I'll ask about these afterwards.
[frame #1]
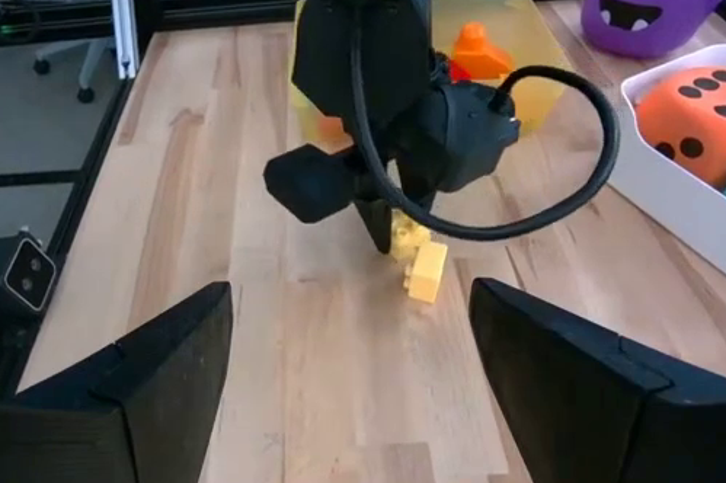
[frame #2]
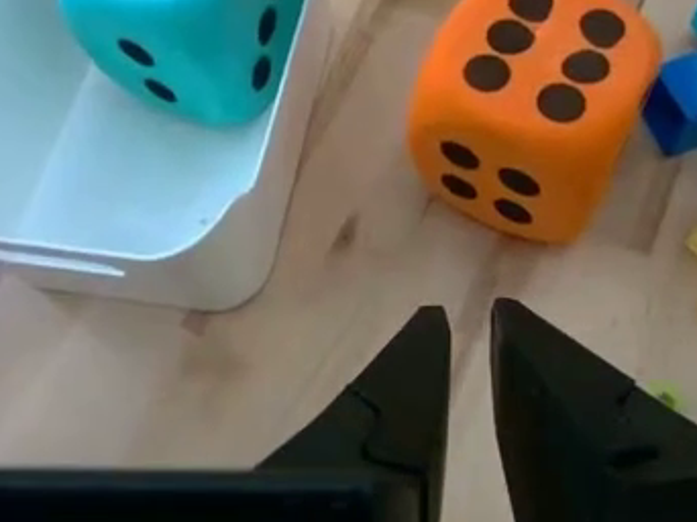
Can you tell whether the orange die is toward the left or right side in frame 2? Right.
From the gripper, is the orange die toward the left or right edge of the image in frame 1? Right.
